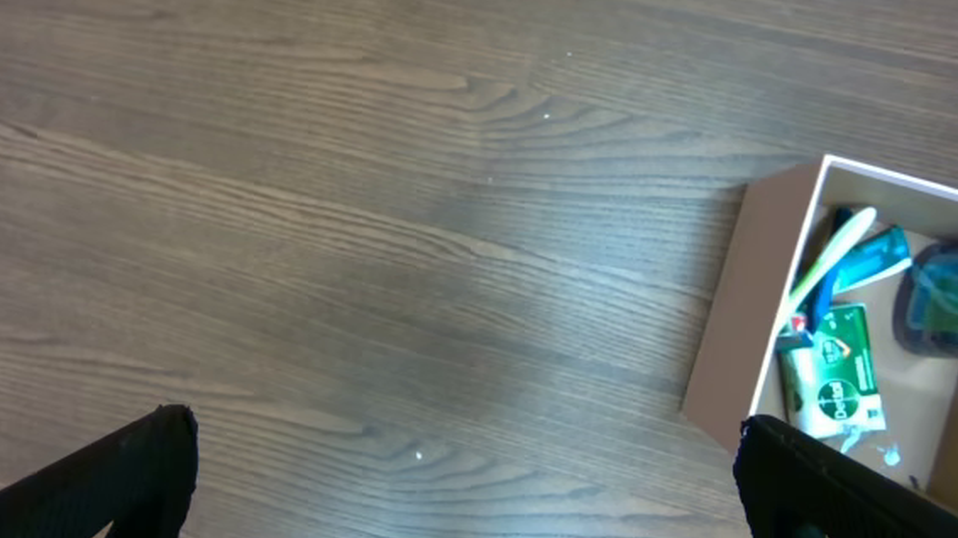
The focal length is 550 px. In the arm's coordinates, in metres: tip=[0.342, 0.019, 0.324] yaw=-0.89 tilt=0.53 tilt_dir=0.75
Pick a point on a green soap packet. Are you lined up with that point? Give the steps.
Green soap packet: pixel (830, 381)
Spot straight below the gripper: (489, 316)
Gap right in the image ≈ 0.240 m
Gap up in the image ≈ -0.041 m
Image right, in the arm's axes = (cos(yaw), sin(yaw)) = (cos(-0.89), sin(-0.89)) = (0.629, -0.777)
Image up, in the arm's axes = (-sin(yaw), cos(yaw)) = (0.777, 0.629)
Move = gap right × image right + gap up × image up = 0.240 × (0.629, -0.777) + (-0.041) × (0.777, 0.629) = (0.119, -0.212) m
New position = tip + move = (0.342, 0.019) + (0.119, -0.212) = (0.461, -0.193) m
Length of the move = √(0.119² + (-0.212)²) = 0.243 m
Lined up (within 0.02 m)? 0.243 ≥ 0.02, so no
